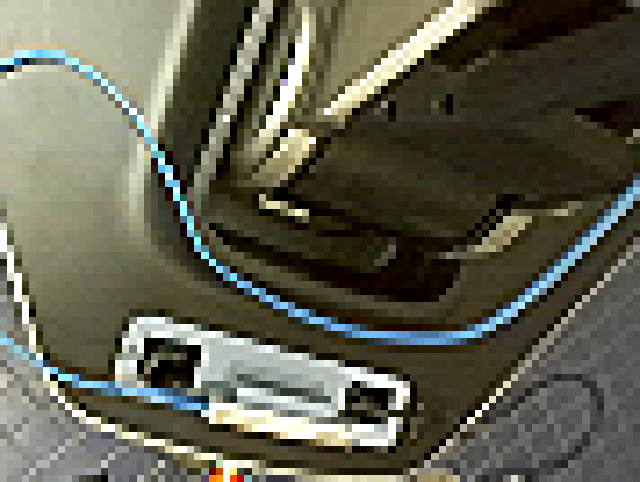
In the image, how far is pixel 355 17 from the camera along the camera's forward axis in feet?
1.070

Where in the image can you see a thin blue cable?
(46, 53)

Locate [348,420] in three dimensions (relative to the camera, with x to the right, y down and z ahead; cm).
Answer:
(1.9, 13.1, 47.7)

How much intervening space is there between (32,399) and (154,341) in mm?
409

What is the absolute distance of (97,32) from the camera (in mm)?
369

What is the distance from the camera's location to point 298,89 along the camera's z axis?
342 mm

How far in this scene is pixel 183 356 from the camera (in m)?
0.417

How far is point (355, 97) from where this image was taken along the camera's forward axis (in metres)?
0.317

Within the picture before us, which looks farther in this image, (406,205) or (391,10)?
(406,205)

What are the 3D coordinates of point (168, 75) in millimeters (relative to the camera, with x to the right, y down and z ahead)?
(-93, -103, 391)

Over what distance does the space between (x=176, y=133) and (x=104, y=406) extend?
7.10 inches

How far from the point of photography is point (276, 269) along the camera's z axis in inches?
16.38

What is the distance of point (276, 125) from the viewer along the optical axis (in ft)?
1.143

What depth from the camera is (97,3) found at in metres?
0.368

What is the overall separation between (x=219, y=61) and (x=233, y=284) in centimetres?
14.4

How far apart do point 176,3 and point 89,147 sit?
0.104m

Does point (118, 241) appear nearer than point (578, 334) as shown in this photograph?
Yes

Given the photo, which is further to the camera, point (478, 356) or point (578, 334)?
point (578, 334)
